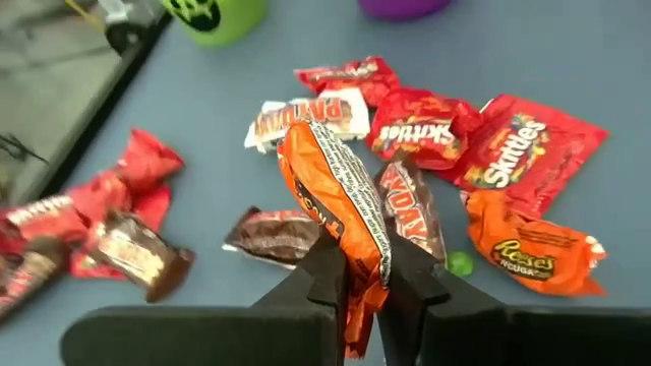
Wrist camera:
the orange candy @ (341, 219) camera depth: 3 in
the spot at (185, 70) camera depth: 16 in
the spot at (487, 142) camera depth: 8 in
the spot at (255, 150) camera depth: 11 in
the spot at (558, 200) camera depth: 7 in
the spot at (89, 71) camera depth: 104 in
